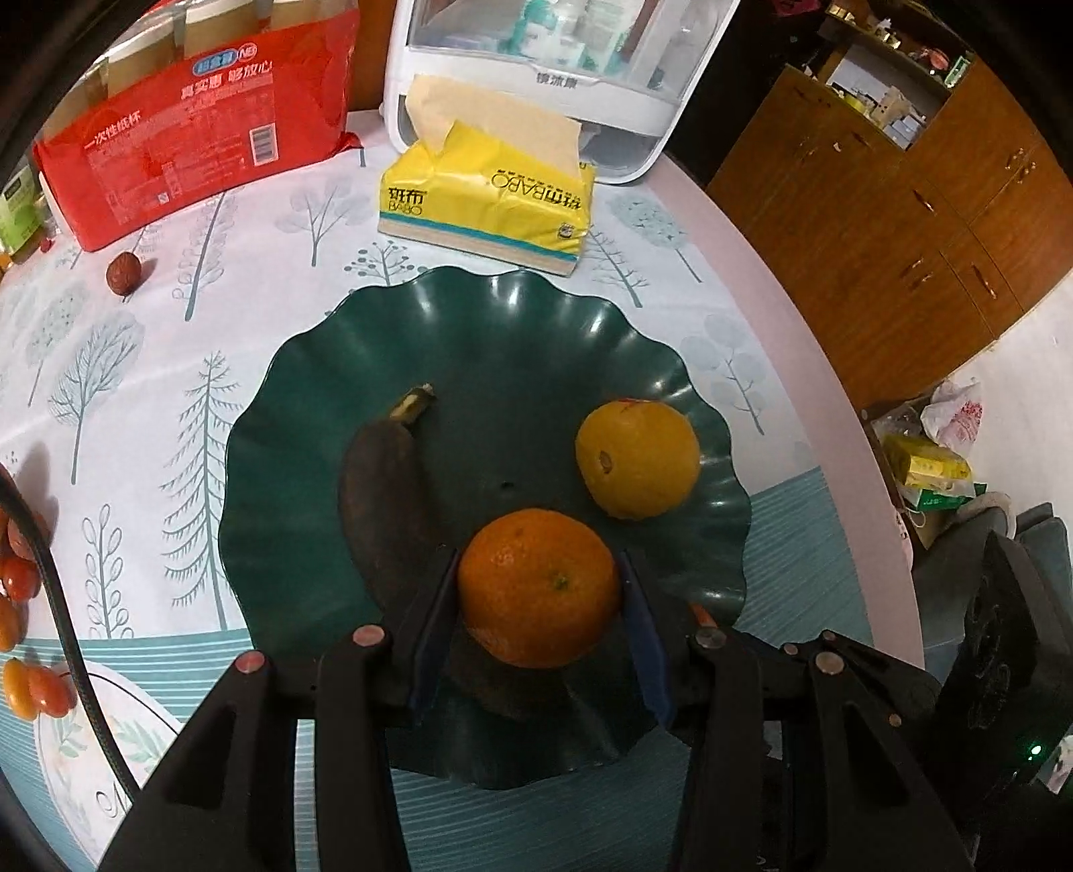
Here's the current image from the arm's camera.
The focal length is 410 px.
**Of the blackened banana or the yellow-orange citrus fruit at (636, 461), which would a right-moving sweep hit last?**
The yellow-orange citrus fruit

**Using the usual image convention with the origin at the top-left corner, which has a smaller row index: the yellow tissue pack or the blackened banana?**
The yellow tissue pack

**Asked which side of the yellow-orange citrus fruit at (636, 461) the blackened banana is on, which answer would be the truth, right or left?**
Left

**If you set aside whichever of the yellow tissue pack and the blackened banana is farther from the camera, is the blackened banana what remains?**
Yes

